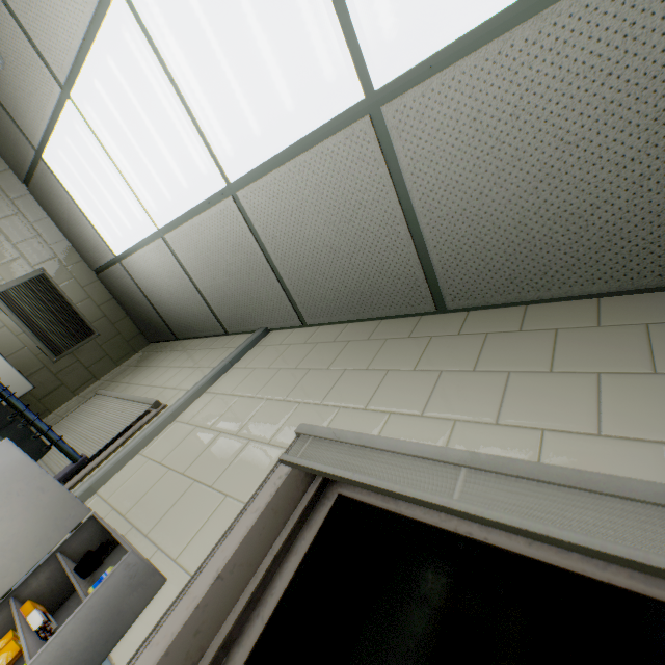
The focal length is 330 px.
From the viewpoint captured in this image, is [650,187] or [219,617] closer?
[219,617]

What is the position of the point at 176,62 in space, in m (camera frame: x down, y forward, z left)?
(-1.34, 1.65, 0.78)

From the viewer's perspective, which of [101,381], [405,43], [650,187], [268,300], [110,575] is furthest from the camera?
[101,381]

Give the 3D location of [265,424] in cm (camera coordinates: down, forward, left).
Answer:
(44, 158, 32)

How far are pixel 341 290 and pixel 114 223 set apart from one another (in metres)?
2.26

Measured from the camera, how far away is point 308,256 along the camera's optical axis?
1.96 m

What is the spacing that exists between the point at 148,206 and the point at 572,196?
2.63 m

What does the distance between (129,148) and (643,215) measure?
2753mm

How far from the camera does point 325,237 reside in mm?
1811

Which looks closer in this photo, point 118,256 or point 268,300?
point 268,300

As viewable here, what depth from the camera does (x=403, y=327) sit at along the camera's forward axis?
1781mm

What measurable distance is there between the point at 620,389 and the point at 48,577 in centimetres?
194

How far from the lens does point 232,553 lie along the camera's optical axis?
1.03m

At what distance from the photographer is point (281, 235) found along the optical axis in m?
1.97

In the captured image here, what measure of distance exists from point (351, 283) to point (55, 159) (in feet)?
9.25

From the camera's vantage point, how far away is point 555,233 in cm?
125

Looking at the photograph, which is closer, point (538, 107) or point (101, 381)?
point (538, 107)

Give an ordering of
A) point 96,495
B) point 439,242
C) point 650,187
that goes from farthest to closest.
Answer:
point 96,495, point 439,242, point 650,187

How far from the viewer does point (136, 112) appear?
1.99m

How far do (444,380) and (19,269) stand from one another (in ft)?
13.7

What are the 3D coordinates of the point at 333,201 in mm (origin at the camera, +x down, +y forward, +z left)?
(-654, 1655, -3)

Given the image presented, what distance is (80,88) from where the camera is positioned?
2.12m

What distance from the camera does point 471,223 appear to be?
1384 millimetres
